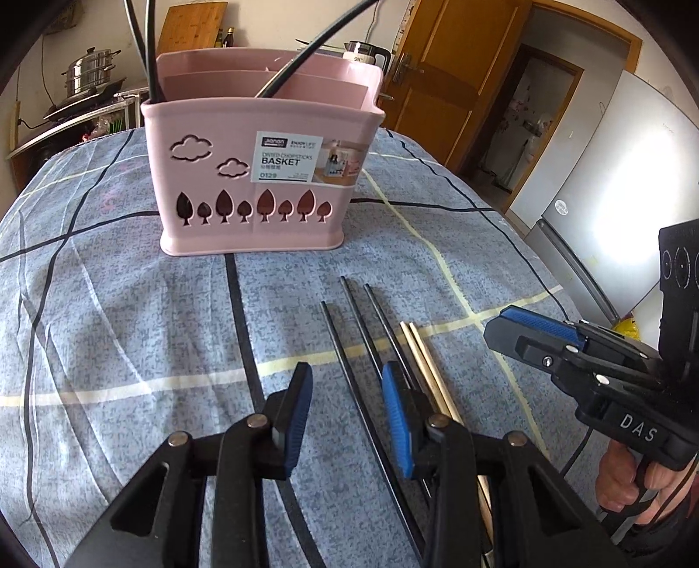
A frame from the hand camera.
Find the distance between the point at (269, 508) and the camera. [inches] 4 inches
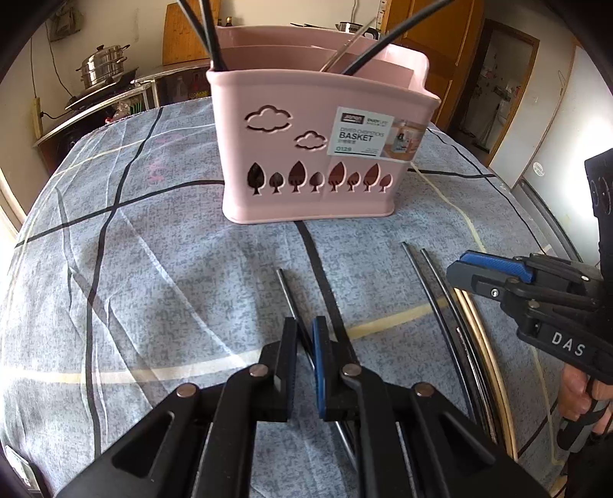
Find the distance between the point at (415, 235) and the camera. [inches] 7 inches
